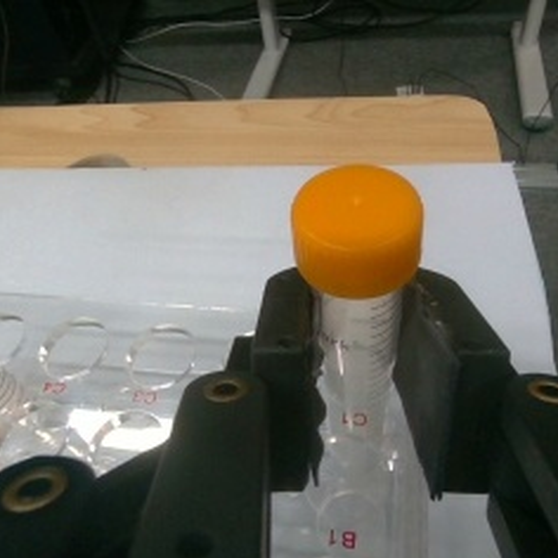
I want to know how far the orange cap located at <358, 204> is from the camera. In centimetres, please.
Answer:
6.7 centimetres
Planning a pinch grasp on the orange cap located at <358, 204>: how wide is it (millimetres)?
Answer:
16 millimetres
